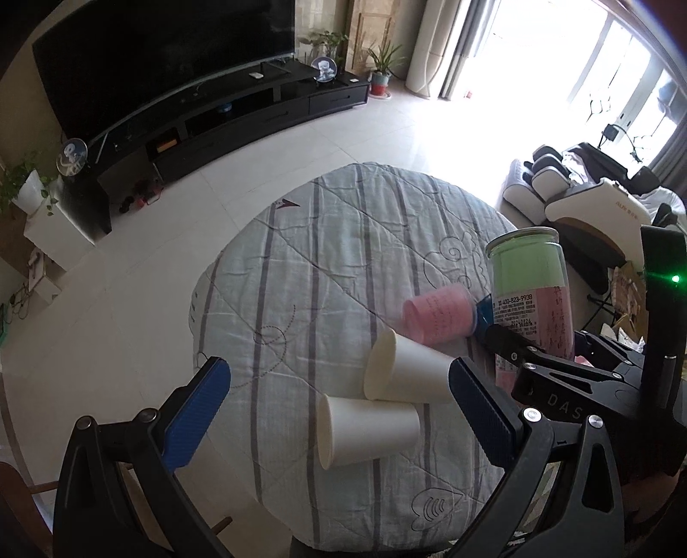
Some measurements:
which of the spot at [555, 265] and the spot at [340, 133] does the camera see from farther away
a: the spot at [555, 265]
b: the spot at [340, 133]
Answer:
b: the spot at [340, 133]
which of the spot at [504, 104] and the spot at [285, 129] does the camera see from farther away
a: the spot at [504, 104]
b: the spot at [285, 129]
Answer:
a: the spot at [504, 104]
which of the spot at [444, 134] and the spot at [222, 146] does the camera see from farther away
a: the spot at [222, 146]
b: the spot at [444, 134]
Answer:
b: the spot at [444, 134]
The spot at [401, 140] — depth?
a: 0.76 meters
b: 0.18 meters
c: 1.56 meters
d: 0.37 meters
Answer:
c: 1.56 meters
How far is the spot at [504, 104] to the spot at [340, 133]?
a: 3.26 meters
b: 6.81 meters
c: 4.71 meters
d: 2.26 meters
Answer:
d: 2.26 meters
Not the pixel distance, the real one: how far is the spot at [401, 140] from the spot at [285, 129]?
a: 0.77 meters
b: 1.10 meters
c: 0.53 meters
Answer:
a: 0.77 meters
